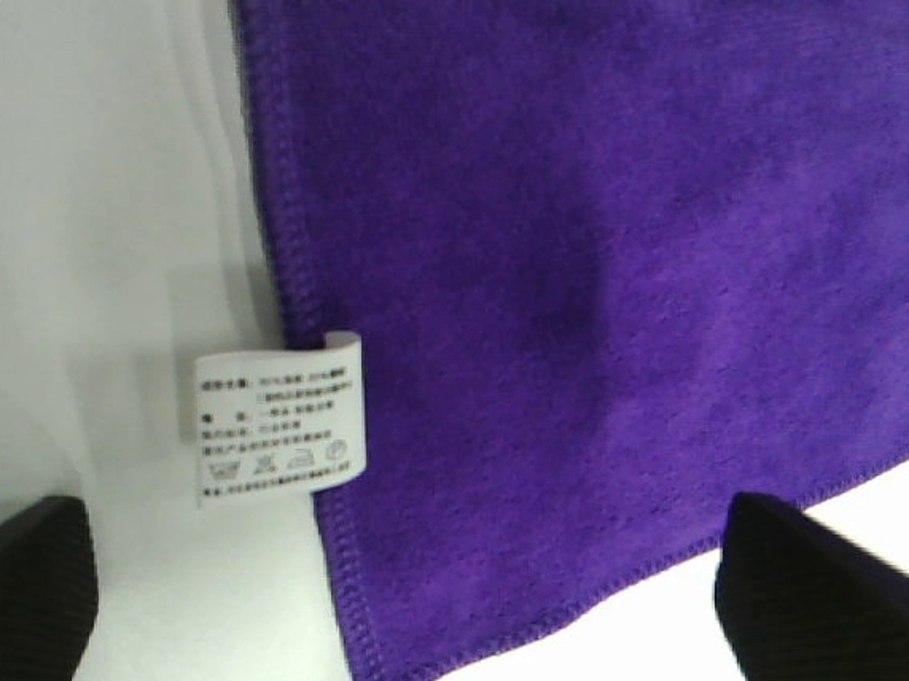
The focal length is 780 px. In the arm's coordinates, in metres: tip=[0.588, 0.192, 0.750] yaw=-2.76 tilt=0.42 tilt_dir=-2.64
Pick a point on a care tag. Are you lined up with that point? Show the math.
Care tag: at (279, 420)
Where the gripper would land: (354, 489)
Offset right in the picture: about -0.016 m
Offset up in the picture: about 0.019 m
Picture right, in the arm's axes = (cos(yaw), sin(yaw)) = (cos(-2.76), sin(-2.76)) = (-0.928, -0.372)
Picture up, in the arm's axes = (-sin(yaw), cos(yaw)) = (0.372, -0.928)
Move = offset right * picture right + offset up * picture up = -0.016 * (-0.928, -0.372) + 0.019 * (0.372, -0.928) = (0.022, -0.012) m
New position = tip + move = (0.588, 0.192) + (0.022, -0.012) = (0.610, 0.180) m
Distance to move = sqrt(0.022^2 + (-0.012)^2) = 0.025 m
Lined up (within 0.02 m)? 0.025 >= 0.02, so no
